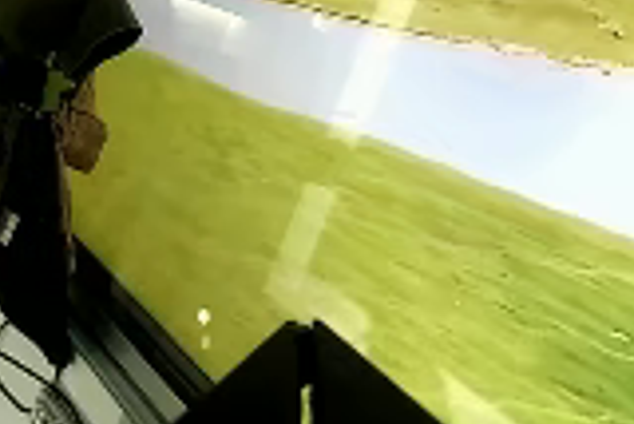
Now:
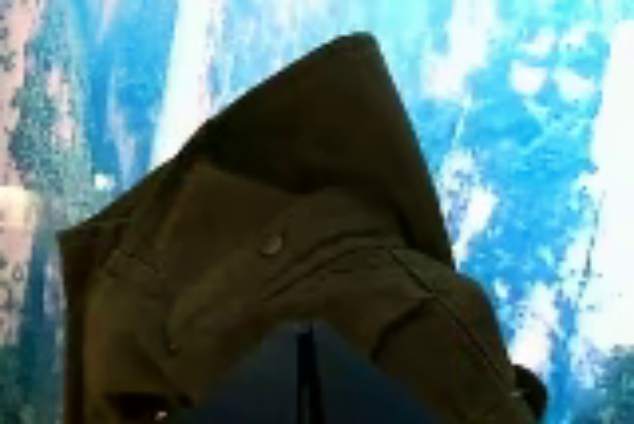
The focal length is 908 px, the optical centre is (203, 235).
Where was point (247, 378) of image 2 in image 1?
on the gripper
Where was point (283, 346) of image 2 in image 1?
on the gripper
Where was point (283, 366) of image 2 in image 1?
on the gripper
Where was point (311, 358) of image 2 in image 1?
on the gripper
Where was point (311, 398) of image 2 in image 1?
on the gripper
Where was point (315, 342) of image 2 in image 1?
on the gripper
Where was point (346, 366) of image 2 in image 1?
on the gripper
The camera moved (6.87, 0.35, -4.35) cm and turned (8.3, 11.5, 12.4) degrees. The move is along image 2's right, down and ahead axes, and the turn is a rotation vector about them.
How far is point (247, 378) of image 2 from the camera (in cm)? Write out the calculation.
Match in image 1: it moves with the camera, so can't triangulate
Depth ≈ 13.7 cm
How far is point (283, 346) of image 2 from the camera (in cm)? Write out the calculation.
Match in image 1: it moves with the camera, so can't triangulate
Depth ≈ 15.0 cm
